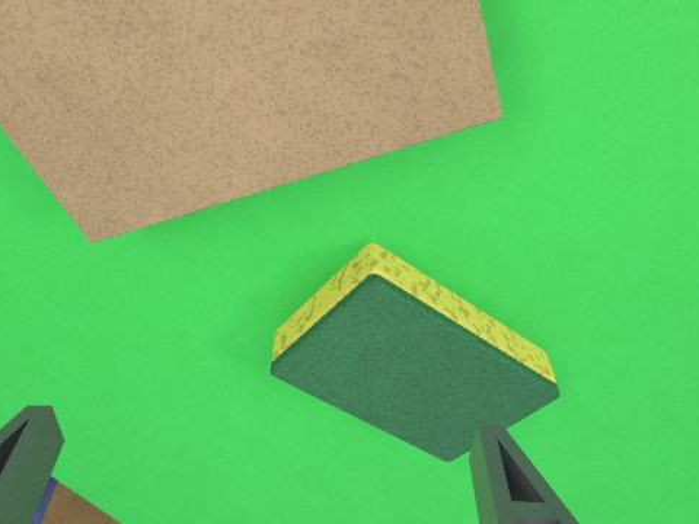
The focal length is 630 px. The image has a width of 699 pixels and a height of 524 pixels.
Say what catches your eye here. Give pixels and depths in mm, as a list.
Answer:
- box [210,92]: 174 mm
- sponge [411,357]: 246 mm

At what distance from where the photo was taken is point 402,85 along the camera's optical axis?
0.566ft

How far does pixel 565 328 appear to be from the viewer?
27.0 centimetres

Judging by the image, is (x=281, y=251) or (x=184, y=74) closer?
(x=184, y=74)

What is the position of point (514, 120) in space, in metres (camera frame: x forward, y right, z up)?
(0.207, 0.054, 0.046)

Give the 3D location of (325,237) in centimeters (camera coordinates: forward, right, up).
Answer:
(23.8, -0.9, 0.9)

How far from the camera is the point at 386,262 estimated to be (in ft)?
0.77

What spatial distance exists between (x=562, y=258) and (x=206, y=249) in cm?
13.7

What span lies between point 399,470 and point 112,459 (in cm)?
15.6

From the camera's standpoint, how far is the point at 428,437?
28.0cm

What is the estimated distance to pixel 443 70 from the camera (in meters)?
0.17

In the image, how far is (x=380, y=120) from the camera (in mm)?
179

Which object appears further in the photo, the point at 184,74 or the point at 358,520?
the point at 358,520

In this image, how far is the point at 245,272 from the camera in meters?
0.25

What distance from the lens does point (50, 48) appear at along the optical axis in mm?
165

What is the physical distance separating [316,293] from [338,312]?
0.083 ft

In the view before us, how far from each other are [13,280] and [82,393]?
75 mm
